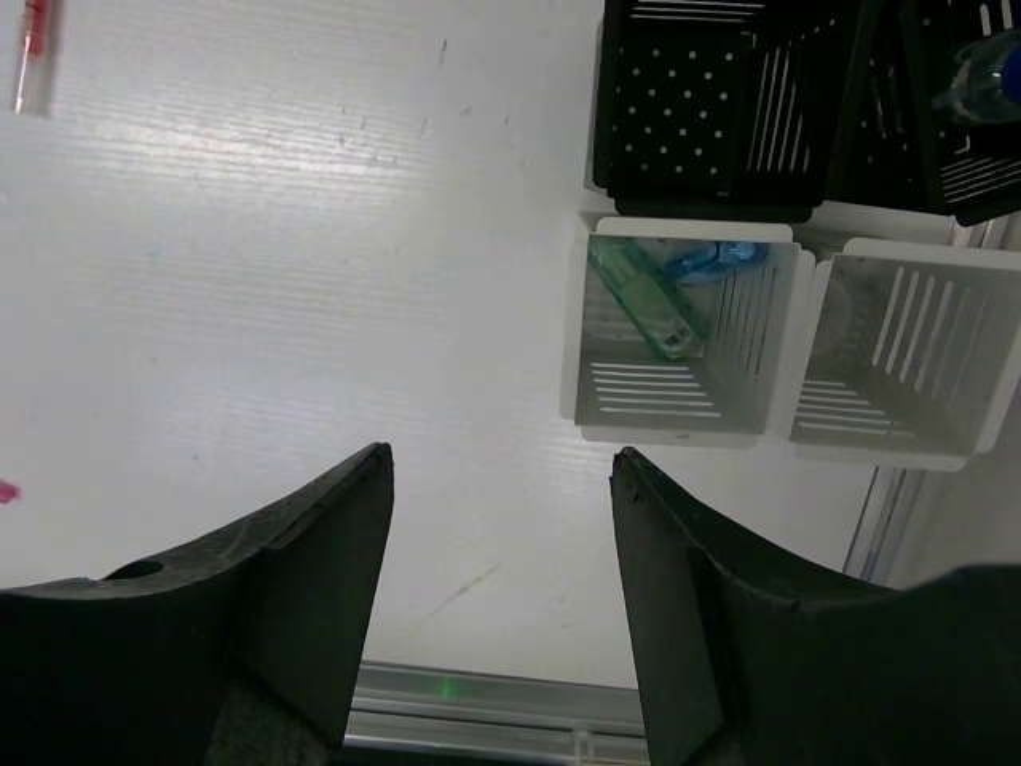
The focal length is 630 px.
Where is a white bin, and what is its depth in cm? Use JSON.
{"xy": [725, 398], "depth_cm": 28.0}
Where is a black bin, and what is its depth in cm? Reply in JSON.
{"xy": [728, 99], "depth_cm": 29.9}
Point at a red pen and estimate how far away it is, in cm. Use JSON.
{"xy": [34, 71], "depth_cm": 30.4}
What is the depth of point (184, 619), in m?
0.06
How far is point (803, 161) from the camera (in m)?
0.23
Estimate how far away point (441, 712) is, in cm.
43.4
